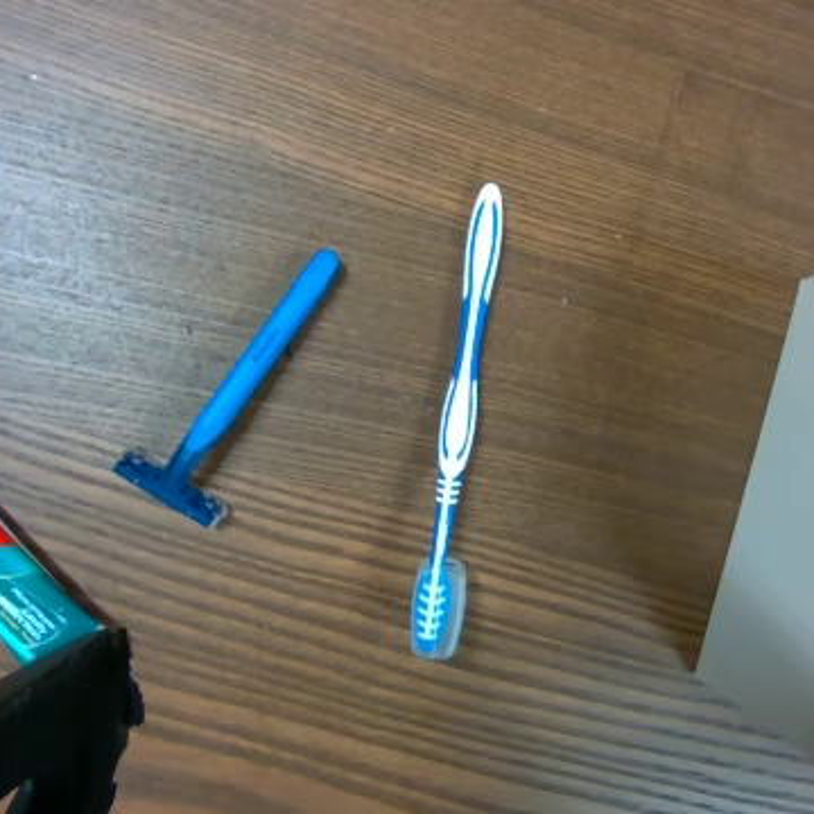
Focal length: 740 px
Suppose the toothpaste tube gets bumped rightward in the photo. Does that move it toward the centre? yes
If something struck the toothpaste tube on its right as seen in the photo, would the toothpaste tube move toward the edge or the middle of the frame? the edge
